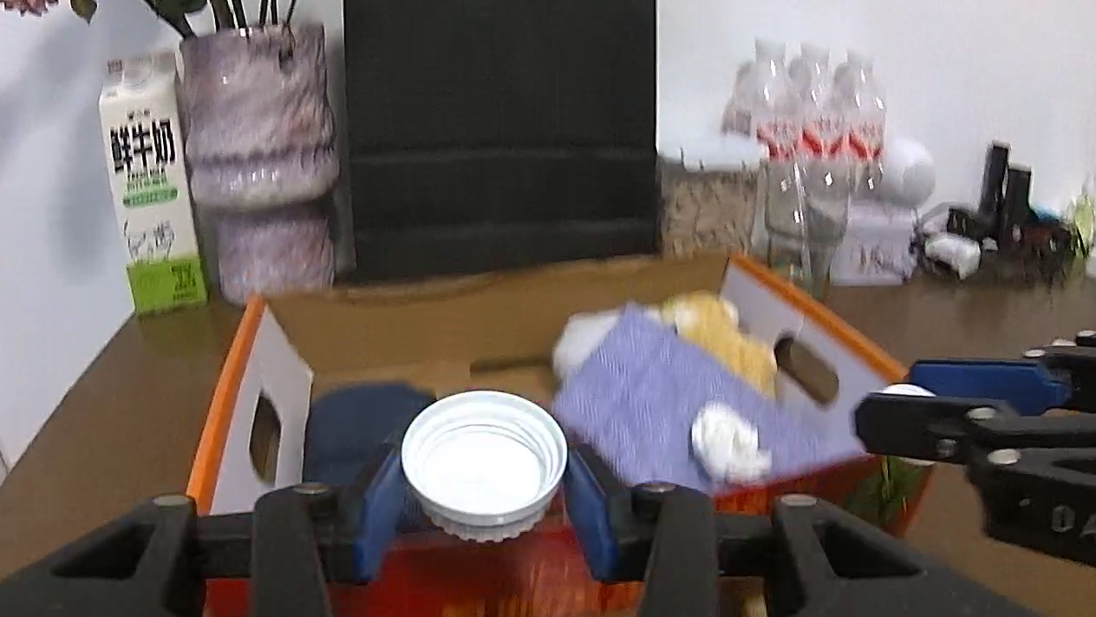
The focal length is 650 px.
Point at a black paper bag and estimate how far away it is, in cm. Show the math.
Location: (501, 92)
Edges: (345, 99), (656, 92)
Size in pixels = sqrt((656 - 345)^2 + (99 - 92)^2) = 311 px
Actual size ≈ 25.1 cm
Distance from the camera = focal length * actual size / size in pixels = 650 * 25.1 / 311 = 52.5 cm
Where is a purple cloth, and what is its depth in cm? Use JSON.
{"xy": [666, 397], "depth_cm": 30.9}
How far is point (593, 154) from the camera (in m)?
0.521
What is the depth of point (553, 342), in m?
0.440
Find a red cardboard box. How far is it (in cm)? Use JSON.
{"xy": [231, 378], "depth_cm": 29.5}
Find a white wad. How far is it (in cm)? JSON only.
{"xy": [732, 449], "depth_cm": 28.1}
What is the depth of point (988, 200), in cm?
68.5
